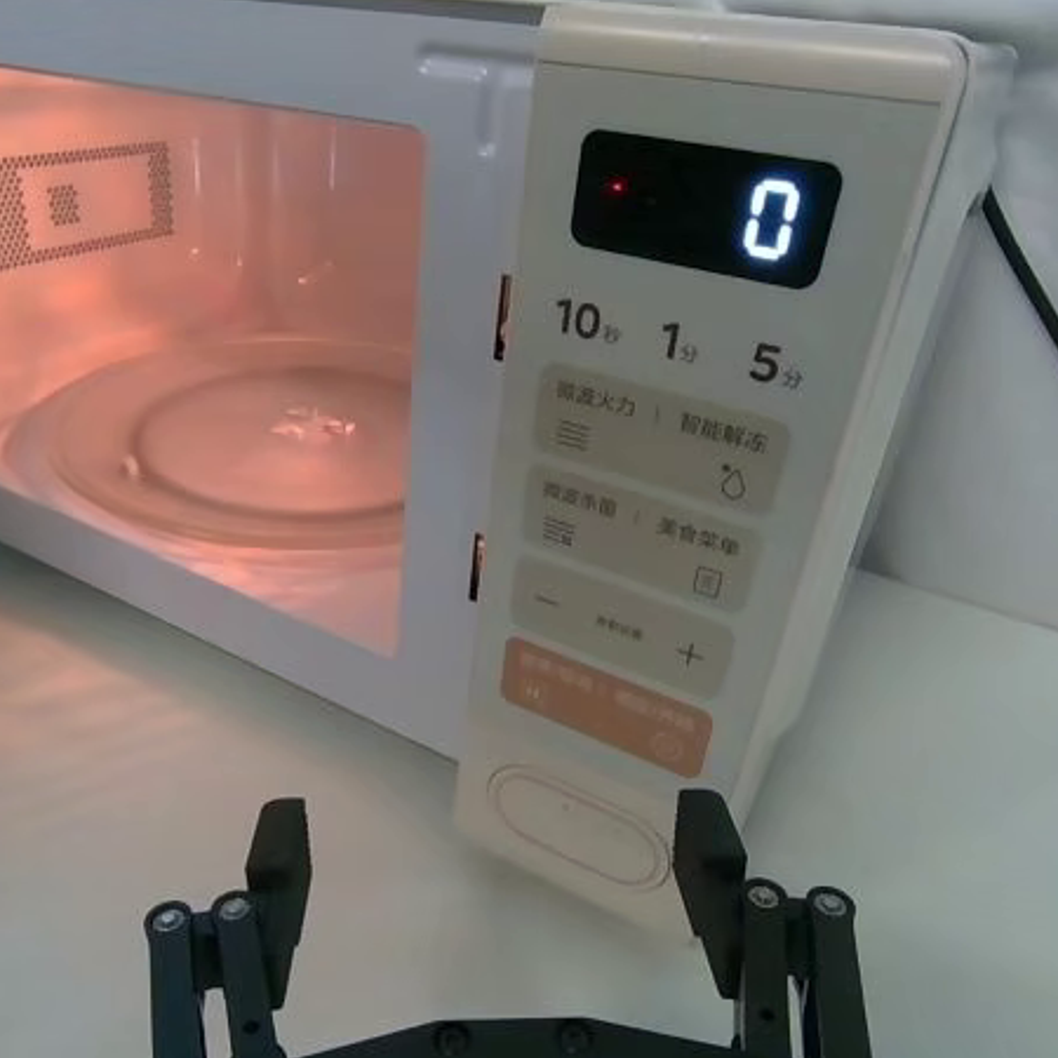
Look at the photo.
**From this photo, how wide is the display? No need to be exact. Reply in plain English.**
23 mm, roughly.

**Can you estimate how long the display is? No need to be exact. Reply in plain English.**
52 mm end to end.

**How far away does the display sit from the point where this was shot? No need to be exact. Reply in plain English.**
Depth: 186 mm.

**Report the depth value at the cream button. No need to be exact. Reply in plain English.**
Somewhere near 270 mm.

